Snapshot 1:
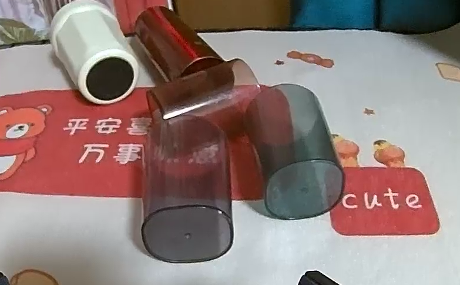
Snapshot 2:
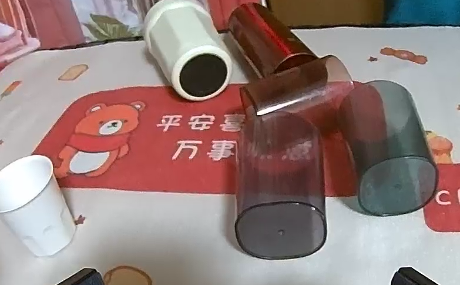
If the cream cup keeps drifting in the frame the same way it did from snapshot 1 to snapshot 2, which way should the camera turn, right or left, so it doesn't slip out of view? Right.
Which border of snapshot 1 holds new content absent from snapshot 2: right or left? Right.
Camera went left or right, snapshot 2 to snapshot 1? Right.
